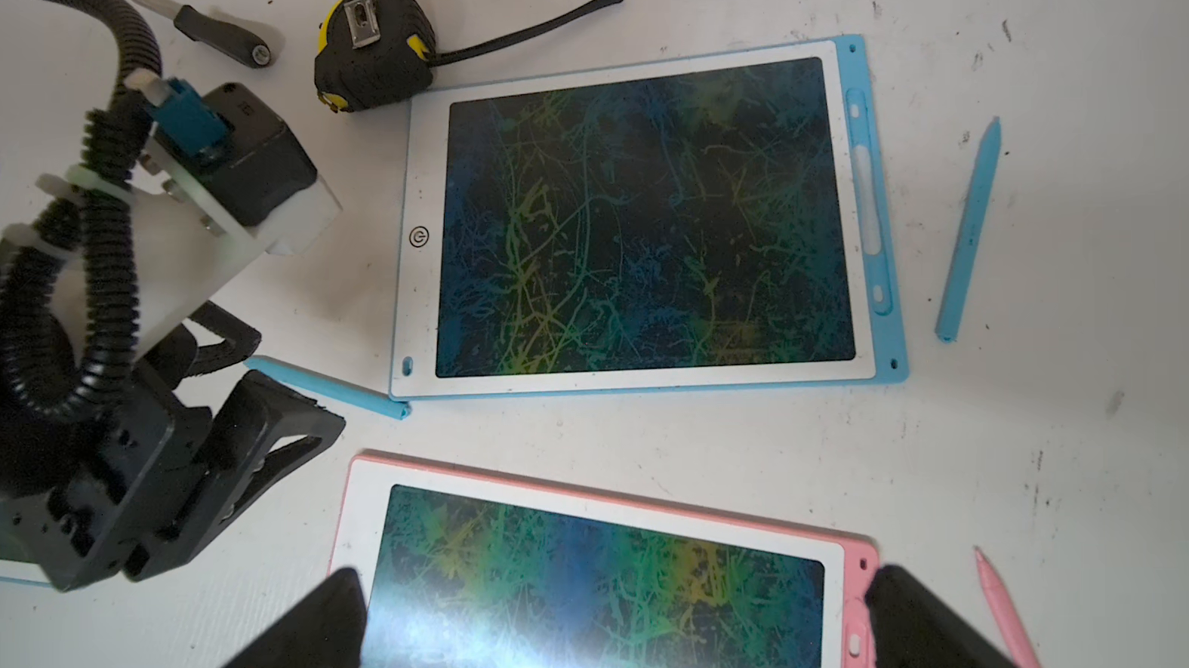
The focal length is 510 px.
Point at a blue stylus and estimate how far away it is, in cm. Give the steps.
Position in the image: (984, 171)
Opposite edges: (944, 341), (996, 118)
Size in the image = √((996 − 944)² + (341 − 118)²) = 229 px
Physical size ≈ 12.0 cm
Distance from the camera = focal length × physical size / size in the image = 510 × 12.0 / 229 = 26.7 cm
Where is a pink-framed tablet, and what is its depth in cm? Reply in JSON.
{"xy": [592, 627], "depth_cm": 25.2}
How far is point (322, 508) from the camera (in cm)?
28.9
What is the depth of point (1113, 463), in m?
0.233
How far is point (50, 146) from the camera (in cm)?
37.9
